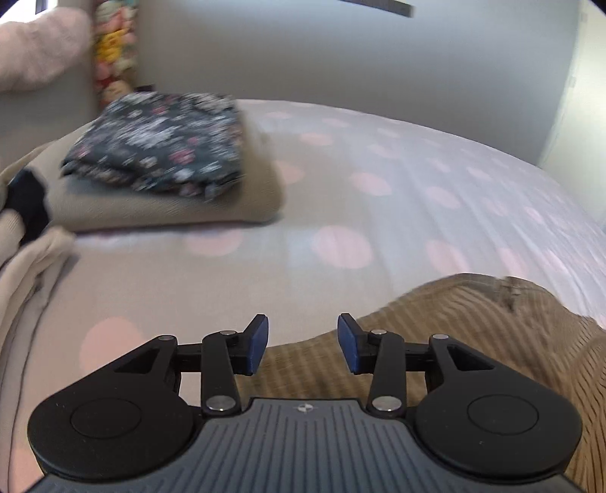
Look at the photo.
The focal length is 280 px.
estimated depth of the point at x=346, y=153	53.9 cm
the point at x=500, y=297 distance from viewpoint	25.9 cm
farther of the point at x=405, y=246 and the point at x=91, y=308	the point at x=405, y=246
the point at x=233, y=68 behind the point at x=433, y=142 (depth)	57.6 cm
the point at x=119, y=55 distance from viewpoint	101.7 cm
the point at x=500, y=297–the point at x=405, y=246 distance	14.1 cm
